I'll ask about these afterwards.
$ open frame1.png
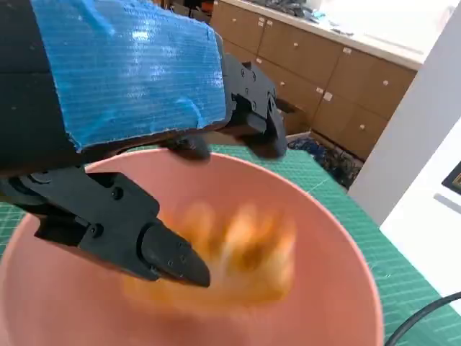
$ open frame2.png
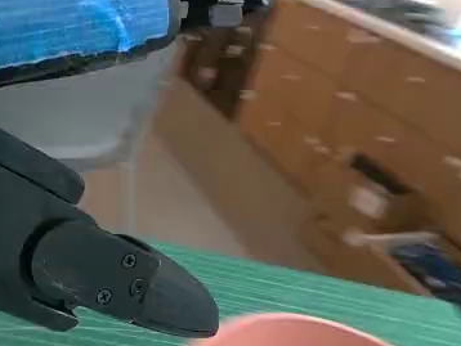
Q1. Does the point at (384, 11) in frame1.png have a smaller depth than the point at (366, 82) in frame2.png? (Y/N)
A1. Y

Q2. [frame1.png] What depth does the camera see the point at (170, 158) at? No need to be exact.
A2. about 0.2 m

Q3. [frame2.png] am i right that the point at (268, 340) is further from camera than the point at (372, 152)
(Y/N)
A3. N

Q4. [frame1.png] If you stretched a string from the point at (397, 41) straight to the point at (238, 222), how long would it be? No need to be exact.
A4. about 2.0 m

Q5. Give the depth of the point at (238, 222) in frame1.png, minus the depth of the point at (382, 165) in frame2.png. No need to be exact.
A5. -1.8 m

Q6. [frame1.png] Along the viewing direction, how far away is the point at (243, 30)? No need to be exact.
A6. about 2.1 m

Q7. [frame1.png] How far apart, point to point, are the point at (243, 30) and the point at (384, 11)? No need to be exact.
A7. about 0.9 m

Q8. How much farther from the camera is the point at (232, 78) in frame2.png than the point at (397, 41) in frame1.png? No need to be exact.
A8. 1.2 m

